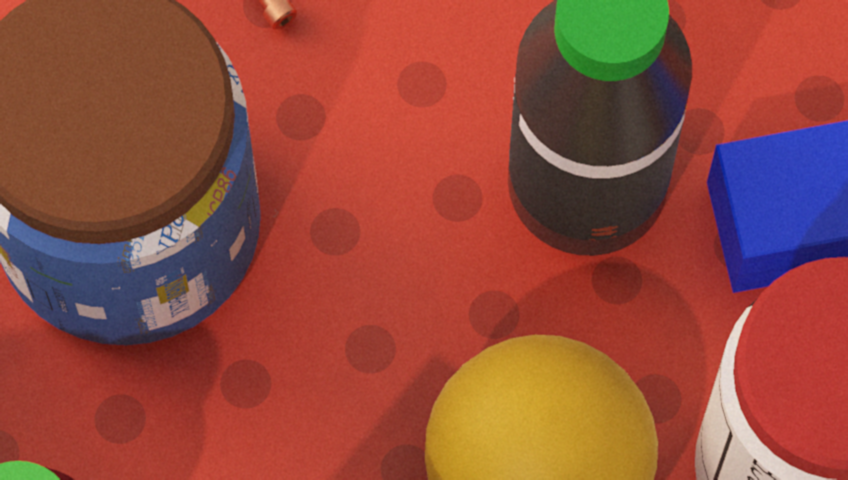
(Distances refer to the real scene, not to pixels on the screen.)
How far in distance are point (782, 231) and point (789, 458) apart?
0.113 m

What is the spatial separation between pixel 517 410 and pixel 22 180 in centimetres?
15.0

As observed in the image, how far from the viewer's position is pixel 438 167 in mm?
987

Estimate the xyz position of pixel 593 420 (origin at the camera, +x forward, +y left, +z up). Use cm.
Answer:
(89.5, -4.7, -5.0)

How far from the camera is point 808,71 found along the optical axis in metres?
0.997

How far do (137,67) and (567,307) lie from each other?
0.539 feet

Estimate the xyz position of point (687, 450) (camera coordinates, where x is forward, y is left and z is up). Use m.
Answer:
(0.958, -0.078, -0.063)

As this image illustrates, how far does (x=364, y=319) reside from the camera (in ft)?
3.187

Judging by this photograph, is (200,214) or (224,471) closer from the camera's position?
(200,214)

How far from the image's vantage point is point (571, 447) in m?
0.891

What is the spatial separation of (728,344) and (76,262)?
180 millimetres

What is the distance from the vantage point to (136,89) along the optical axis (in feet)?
2.899

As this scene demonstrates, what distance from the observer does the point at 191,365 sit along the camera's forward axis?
0.967m

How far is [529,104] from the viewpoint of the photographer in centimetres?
89.3

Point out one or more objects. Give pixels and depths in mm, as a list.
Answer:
- jar (122, 168): 876 mm

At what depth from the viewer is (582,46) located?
33.72 inches

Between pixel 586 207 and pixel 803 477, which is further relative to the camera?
pixel 586 207
